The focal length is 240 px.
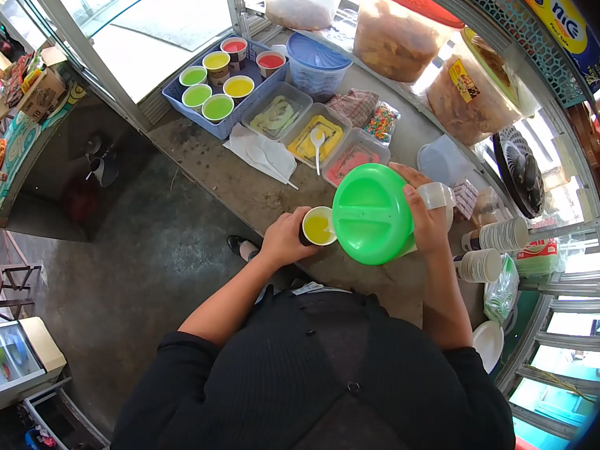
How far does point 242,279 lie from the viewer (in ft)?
1.356

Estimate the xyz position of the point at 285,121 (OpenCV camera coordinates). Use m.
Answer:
(-0.033, -0.270, 0.595)

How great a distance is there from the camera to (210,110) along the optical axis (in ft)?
1.590

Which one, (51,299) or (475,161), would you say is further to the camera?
(51,299)

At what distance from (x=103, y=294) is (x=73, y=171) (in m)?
1.023

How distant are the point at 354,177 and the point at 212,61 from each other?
483mm

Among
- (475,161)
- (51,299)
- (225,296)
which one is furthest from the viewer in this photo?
(51,299)

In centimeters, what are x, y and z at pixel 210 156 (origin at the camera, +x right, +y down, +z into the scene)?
(-22.2, -17.2, 55.9)

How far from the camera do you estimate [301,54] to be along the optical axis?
0.454 m

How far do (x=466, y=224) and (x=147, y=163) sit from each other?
1920mm

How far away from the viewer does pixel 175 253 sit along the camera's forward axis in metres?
1.414

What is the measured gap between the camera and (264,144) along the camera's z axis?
568 mm

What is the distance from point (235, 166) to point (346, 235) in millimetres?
328

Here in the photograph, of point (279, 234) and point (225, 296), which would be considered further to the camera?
point (279, 234)

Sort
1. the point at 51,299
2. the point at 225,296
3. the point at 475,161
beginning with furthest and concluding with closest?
the point at 51,299, the point at 475,161, the point at 225,296

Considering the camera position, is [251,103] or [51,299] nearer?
[251,103]

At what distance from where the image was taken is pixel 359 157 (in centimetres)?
59.9

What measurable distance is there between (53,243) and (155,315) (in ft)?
4.484

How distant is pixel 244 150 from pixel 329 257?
32.2 cm

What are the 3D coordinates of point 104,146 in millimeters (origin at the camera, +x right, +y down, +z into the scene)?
(-1533, -630, 1391)

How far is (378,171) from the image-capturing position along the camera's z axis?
0.366m

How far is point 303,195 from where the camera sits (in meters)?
0.569

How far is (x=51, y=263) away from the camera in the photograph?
131.5cm
